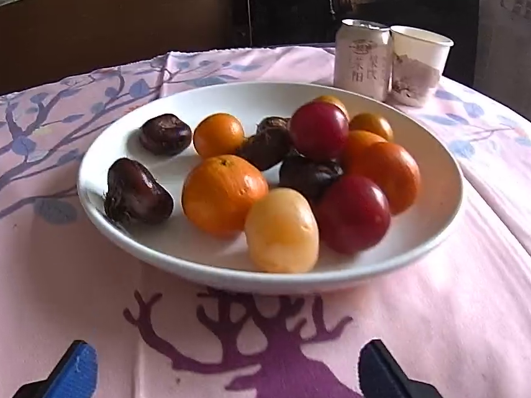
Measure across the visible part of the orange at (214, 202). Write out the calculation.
Real span ~ 4.4 cm
Edges: (198, 228), (243, 159)
Span in the image = sqrt((243 - 198)**2 + (228 - 159)**2) = 82 px
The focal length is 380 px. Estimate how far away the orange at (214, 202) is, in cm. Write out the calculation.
Depth = focal length * real span / span in the image = 380 * 4.4 / 82 = 20.4 cm
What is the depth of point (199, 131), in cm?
26.6
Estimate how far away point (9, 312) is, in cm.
18.6
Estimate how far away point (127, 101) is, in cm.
39.8
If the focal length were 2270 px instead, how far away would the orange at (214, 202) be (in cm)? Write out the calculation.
Depth = focal length * real span / span in the image = 2270 * 4.4 / 82 = 121.8 cm
